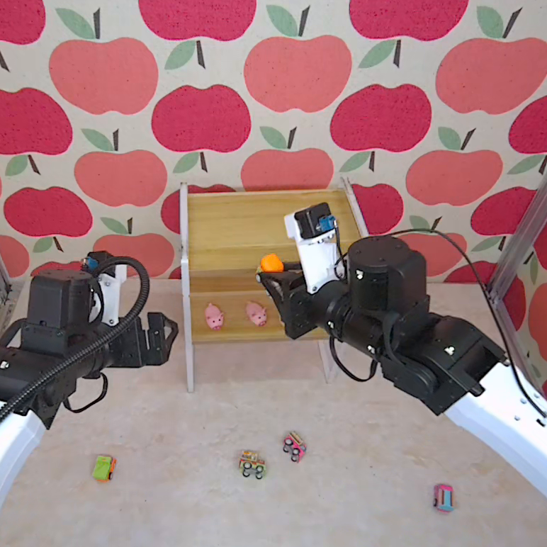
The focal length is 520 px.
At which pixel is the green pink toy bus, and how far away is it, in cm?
(250, 465), 91.5 cm
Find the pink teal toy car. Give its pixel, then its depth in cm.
(445, 499), 87.5 cm
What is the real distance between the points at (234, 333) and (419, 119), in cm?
53.4
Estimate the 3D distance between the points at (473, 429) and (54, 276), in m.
0.437
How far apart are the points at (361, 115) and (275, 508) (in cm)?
73.5
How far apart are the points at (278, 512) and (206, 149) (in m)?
0.692
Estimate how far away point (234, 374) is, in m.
1.077
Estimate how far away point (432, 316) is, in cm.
52.7
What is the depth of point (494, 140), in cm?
99.8
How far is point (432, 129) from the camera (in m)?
0.986
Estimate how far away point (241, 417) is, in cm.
101.2
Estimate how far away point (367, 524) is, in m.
0.873
